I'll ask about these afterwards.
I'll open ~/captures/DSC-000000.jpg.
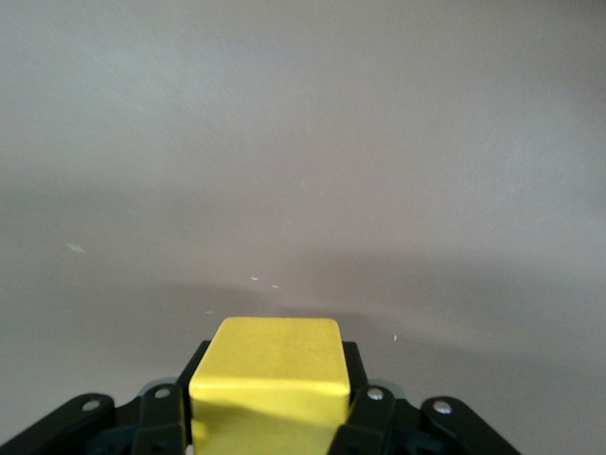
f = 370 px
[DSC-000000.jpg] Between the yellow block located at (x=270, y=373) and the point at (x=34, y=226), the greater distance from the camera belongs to the point at (x=34, y=226).
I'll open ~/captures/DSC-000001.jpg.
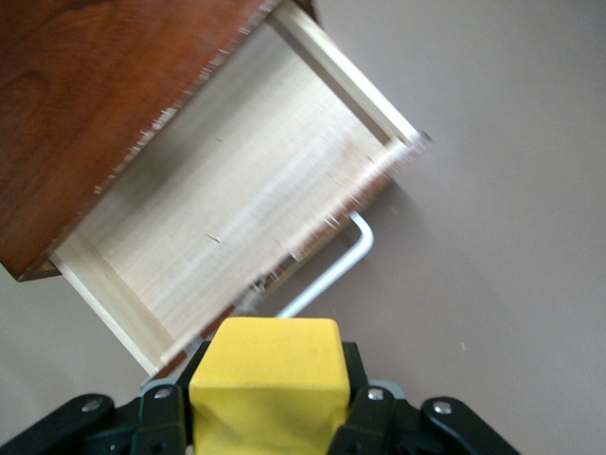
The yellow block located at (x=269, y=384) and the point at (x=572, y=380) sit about 48.0 cm from each other.
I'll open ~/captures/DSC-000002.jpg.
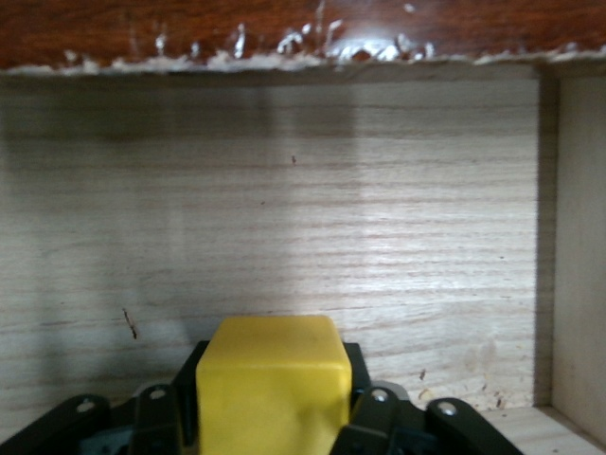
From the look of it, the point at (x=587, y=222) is 15.7 cm from the camera.
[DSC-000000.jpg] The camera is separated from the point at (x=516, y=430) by 22.3 cm.
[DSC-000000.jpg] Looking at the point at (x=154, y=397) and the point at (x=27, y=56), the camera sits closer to the point at (x=154, y=397).
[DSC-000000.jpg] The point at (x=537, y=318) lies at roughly 21.3 cm from the camera.
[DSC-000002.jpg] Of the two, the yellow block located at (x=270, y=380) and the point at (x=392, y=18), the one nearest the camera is the point at (x=392, y=18).
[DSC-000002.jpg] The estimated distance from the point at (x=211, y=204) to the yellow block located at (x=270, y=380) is 7.9 cm.
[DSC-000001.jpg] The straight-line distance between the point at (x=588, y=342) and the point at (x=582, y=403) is 7.3 cm.
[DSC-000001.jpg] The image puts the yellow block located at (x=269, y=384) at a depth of 10.6 cm.
